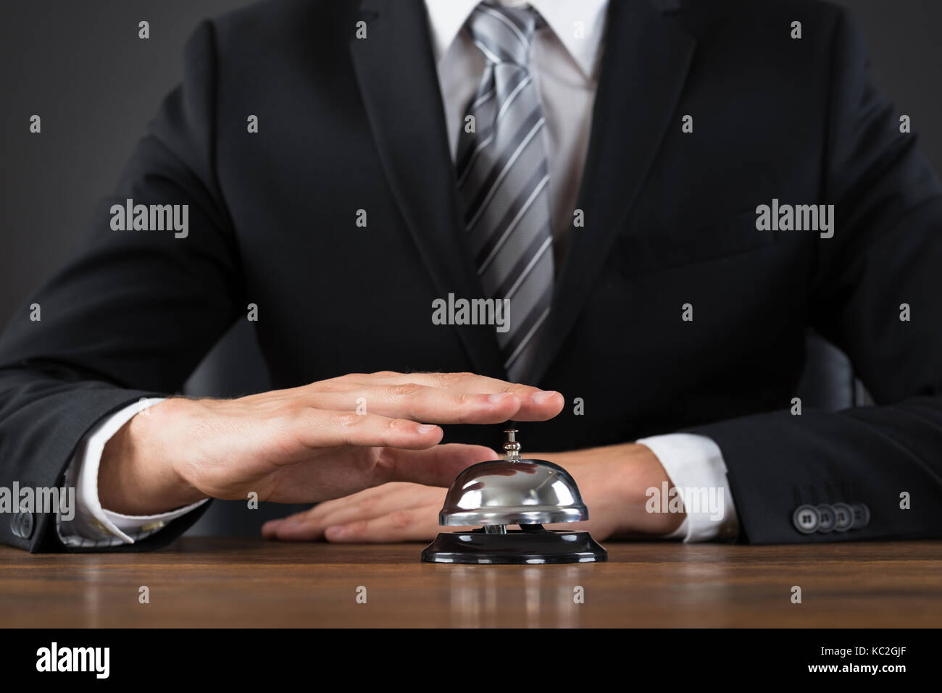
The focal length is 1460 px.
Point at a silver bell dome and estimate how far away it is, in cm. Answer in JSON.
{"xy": [514, 493], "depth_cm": 65.9}
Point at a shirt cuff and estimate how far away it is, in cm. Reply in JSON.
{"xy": [88, 497], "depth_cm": 80.8}
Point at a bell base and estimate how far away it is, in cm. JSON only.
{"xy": [514, 548], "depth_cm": 64.9}
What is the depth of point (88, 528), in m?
0.821
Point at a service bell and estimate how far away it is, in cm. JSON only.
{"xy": [512, 505], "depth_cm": 65.5}
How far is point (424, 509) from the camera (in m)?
0.874
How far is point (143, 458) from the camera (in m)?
0.795
